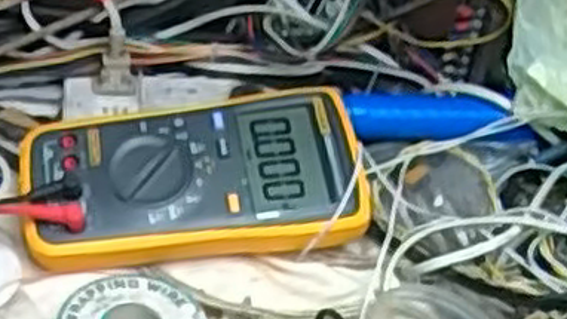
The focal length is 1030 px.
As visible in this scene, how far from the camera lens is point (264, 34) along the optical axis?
0.666 meters

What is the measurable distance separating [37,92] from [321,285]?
23.8cm

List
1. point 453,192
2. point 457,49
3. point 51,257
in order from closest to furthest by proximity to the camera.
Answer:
point 51,257 → point 453,192 → point 457,49

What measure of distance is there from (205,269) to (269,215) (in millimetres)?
46

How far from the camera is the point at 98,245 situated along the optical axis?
508 millimetres

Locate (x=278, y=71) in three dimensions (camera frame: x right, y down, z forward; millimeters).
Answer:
(-3, -56, 663)

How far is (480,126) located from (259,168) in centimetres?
14.7

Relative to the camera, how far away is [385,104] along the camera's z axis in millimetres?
615

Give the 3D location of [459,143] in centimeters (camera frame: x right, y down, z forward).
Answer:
(10.1, -0.9, 60.0)

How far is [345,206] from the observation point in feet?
1.733

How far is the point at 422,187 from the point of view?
622 mm

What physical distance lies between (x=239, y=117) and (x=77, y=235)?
10.8cm

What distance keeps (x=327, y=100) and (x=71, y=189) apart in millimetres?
147

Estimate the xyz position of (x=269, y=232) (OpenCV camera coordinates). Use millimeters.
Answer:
(-7, 37, 524)

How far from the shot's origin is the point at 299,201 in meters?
0.534

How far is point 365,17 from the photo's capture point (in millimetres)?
654

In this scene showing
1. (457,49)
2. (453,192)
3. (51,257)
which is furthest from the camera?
(457,49)

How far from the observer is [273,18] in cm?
67.1

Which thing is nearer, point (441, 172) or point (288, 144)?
point (288, 144)

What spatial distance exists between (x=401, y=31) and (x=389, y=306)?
9.28 inches

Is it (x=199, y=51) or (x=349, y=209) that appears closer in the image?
(x=349, y=209)

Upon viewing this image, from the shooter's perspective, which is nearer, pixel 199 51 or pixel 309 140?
pixel 309 140

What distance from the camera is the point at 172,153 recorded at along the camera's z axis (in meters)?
0.536
